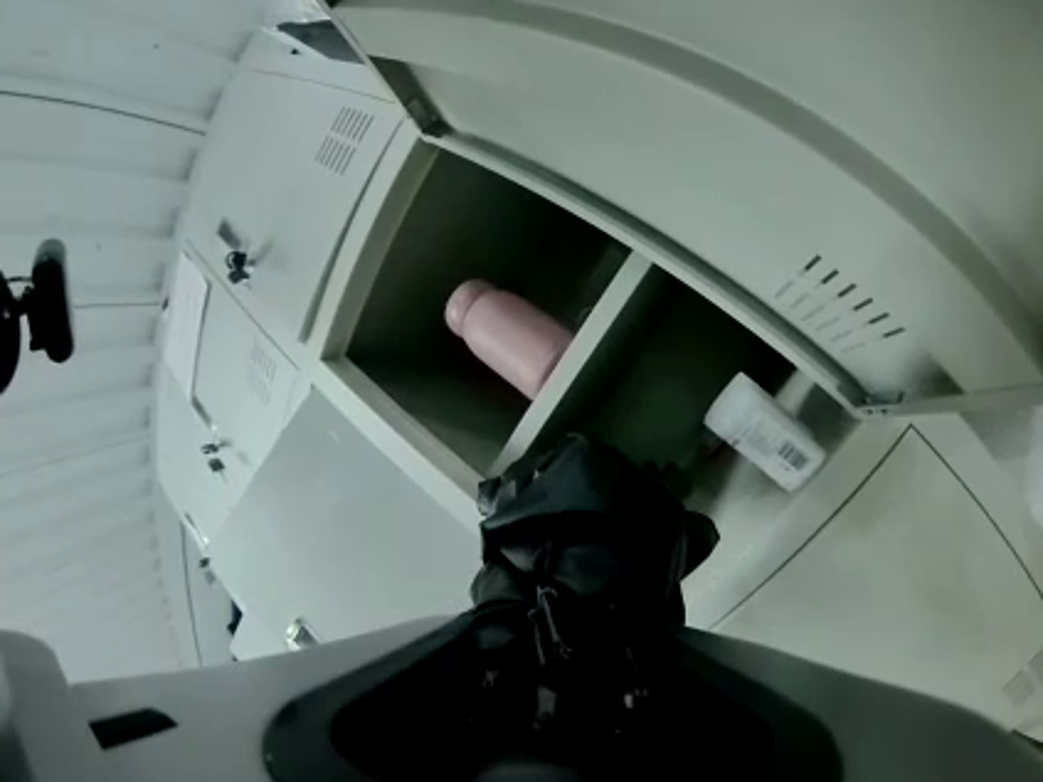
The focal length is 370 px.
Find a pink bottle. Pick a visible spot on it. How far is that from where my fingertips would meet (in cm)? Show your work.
Where the fingertips would meet: at (535, 603), depth ≈ 10.7 cm
Pink bottle: at (521, 344), depth ≈ 33.6 cm
Forward = object depth − fingertip depth = 33.6 − 10.7 = 22.9 cm
Right of the fingertips ≈ -2.7 cm
Down from the fingertips ≈ -13.0 cm
Total distance = √(forward² + right² + down²) = √(22.9² + (-2.7)² + (-13.0)²) = 26.5 cm
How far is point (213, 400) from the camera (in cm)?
45.3
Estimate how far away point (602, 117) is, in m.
0.149
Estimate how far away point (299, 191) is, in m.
0.318
